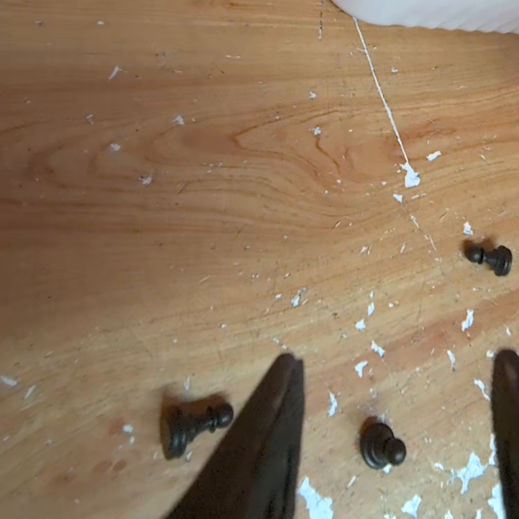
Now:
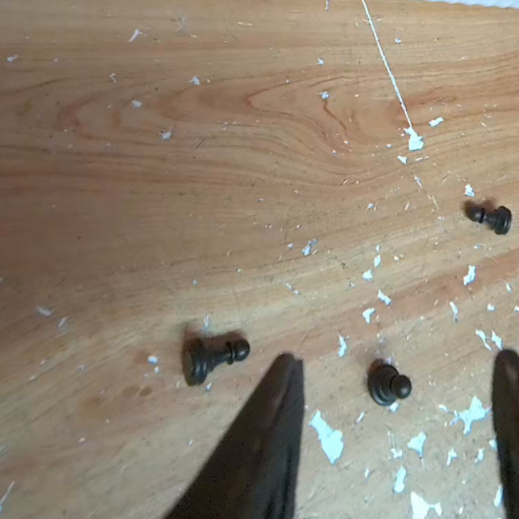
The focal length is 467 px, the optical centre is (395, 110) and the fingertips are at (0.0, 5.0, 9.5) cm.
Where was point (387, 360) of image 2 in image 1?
[381, 417]
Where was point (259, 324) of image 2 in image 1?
[244, 384]
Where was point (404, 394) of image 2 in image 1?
[398, 458]
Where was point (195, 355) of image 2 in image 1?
[173, 425]
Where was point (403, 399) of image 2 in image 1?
[397, 463]
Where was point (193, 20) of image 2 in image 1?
[177, 54]
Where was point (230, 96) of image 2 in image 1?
[216, 136]
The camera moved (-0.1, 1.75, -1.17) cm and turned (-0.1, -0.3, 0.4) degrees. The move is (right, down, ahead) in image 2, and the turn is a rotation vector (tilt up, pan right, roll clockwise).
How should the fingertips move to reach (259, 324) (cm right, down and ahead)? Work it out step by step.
Match in image 1: (244, 384)
Lens distortion: small
Corrected for the turn = (244, 384) rotated by (0.1, 0.3, -0.4) degrees = (249, 383)
Disparity in y = 383 − 324 = 59 px
Pixels from centre = 383 − 110 = 273 px
Depth = (focal length × move down − pixels from centre × move ahead) ÷ disparity = (467 × 1.75 − 273 × (-1.17)) ÷ 59 = (817.25 − (-319.41)) ÷ 59 = 1136.66 ÷ 59 = 19.3 cm
Right of the camera ≈ -5.6 cm
Down from the camera ≈ 8.3 cm
From the fingertips = (right, down, depth) − fingertips = (-5.6, 8.3, 19.3) − (0.0, 5.0, 9.5) = (-5.6, 3.3, 9.8) cm
If I closed now, would that point be between the fingertips? no
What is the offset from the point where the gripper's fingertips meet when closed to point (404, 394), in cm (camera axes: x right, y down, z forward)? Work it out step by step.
Match in image 1: (398, 458)
Lens distortion: small
Corrected for the turn = (398, 458) rotated by (0.1, 0.3, -0.4) degrees = (403, 457)
Disparity in y = 457 − 394 = 63 px
Pixels from centre = 457 − 110 = 347 px
Depth = (focal length × move down − pixels from centre × move ahead) ÷ disparity = (467 × 1.75 − 347 × (-1.17)) ÷ 63 = (817.25 − (-405.99)) ÷ 63 = 1223.24 ÷ 63 = 19.4 cm
Right of the camera ≈ 0.4 cm
Down from the camera ≈ 11.1 cm
From the fingertips = (right, down, depth) − fingertips = (0.4, 11.1, 19.4) − (0.0, 5.0, 9.5) = (0.4, 6.1, 9.9) cm
If I closed now, would that point be between the fingertips? no
